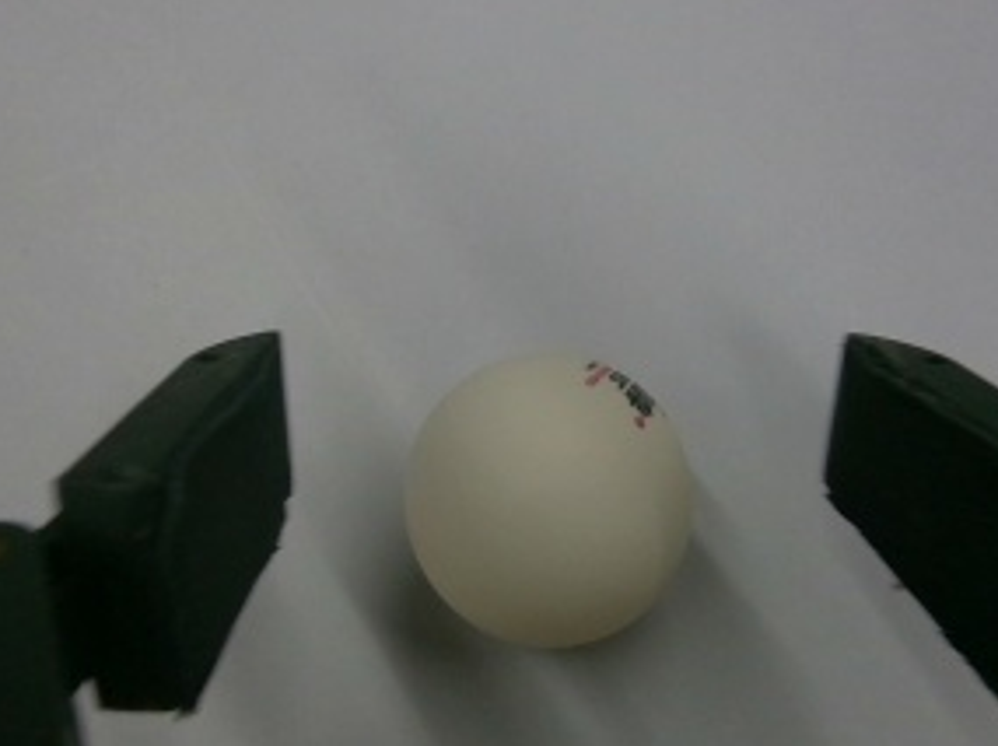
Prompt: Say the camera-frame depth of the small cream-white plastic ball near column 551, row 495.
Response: Approximately 9.2 cm

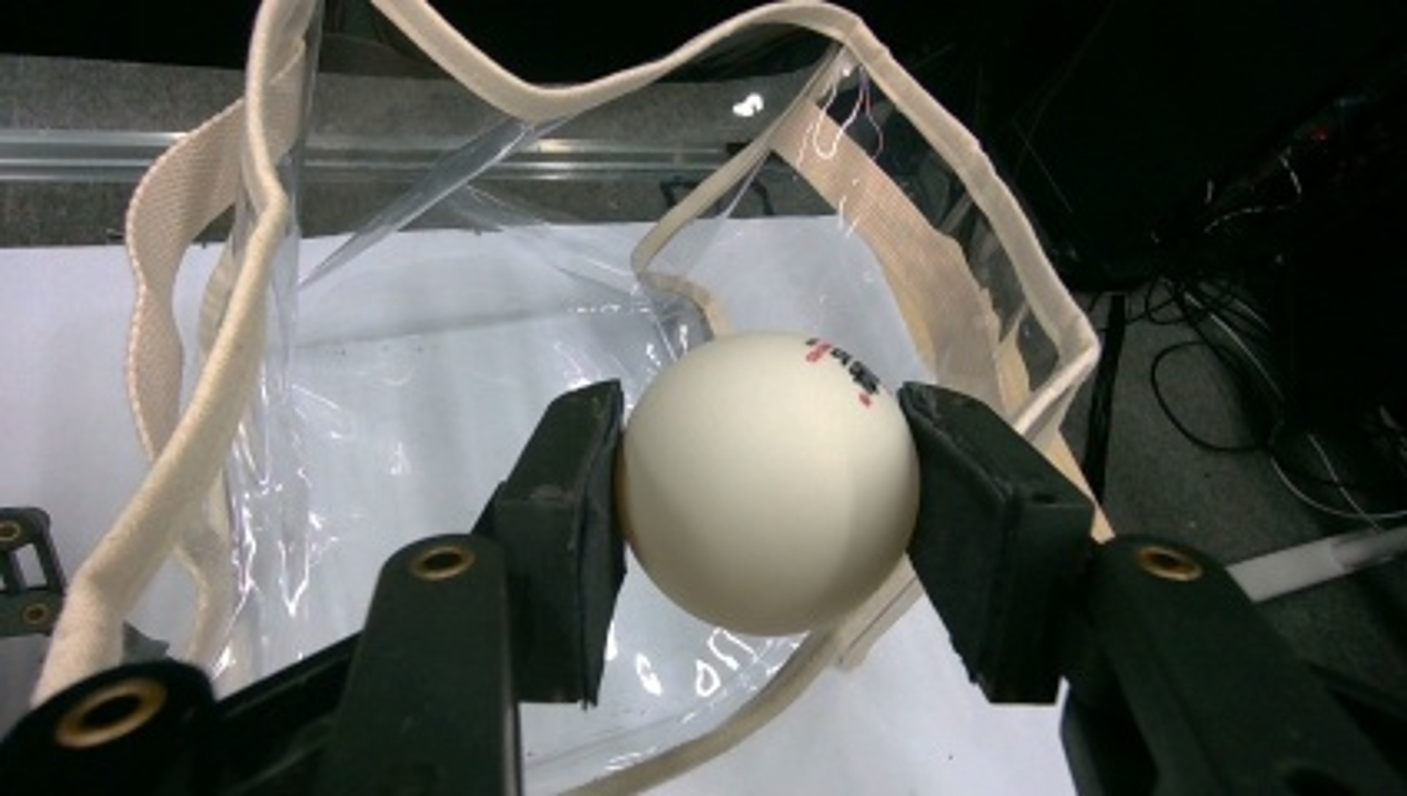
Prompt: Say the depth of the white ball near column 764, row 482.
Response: Approximately 8.3 cm

